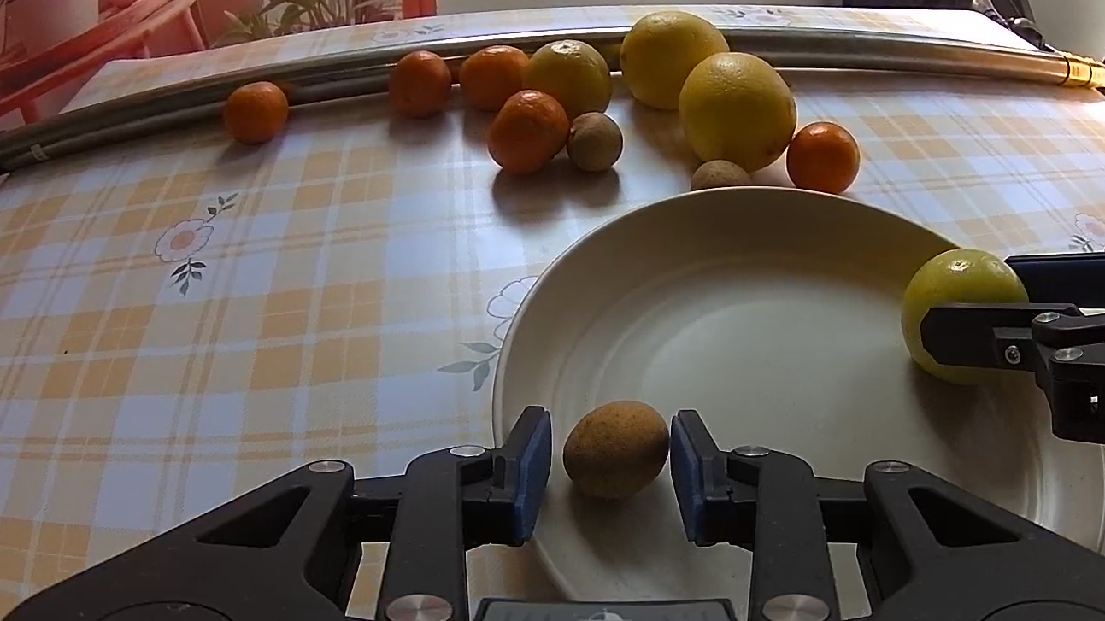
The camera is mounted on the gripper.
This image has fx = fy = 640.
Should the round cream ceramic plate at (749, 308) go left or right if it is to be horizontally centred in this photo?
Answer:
left
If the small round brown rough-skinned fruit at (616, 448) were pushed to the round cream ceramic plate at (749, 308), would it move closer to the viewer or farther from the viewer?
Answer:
farther
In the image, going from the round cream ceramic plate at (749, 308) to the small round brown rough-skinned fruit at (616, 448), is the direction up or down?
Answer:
down
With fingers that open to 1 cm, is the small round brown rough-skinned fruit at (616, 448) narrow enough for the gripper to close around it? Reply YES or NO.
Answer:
NO
